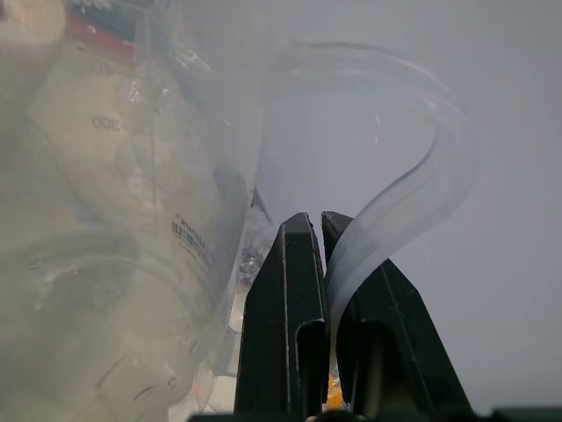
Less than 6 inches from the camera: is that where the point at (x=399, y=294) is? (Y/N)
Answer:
Y
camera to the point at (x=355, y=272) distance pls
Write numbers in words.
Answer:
Three inches
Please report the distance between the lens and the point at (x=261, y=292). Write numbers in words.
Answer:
Three inches
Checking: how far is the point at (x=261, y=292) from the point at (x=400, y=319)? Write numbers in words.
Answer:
One inch
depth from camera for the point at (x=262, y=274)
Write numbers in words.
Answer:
Three inches
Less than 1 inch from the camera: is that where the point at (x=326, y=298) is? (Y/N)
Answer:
N
